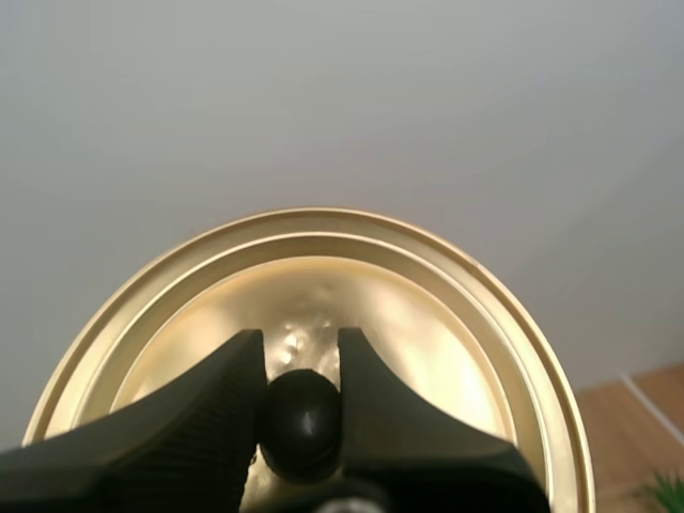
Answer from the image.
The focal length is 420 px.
1. Work out how far the point at 111,206 is from the camera's viewpoint. [m]
0.340 m.
2. the point at 49,350 further from lens than the point at 50,161
Yes or no?
Yes.
3. For this image, is the point at 2,351 less than 0.2 m away from the camera? Yes or no?
No.
4. depth from camera for the point at 323,155
[m]
0.349 m.
5. am i right that the point at 588,207 is further from camera than the point at 259,154
Yes or no?
Yes.
6. Please give distance of the point at 49,350 from the point at 50,161. [m]
0.218 m.
